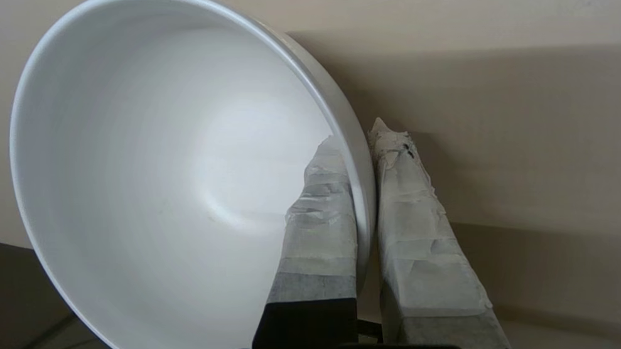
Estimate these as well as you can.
Which object, point (594, 25) or point (616, 339), has more distance to the camera?
=> Point (616, 339)
Which of point (207, 285) and point (83, 28) is at the greater distance from the camera?
=> Point (207, 285)
How far apart, point to point, are point (207, 285) and point (616, 339)?
=> Roughly 15.4 cm
Looking at this photo, what's the depth of point (518, 339)?
=> Roughly 15.8 cm
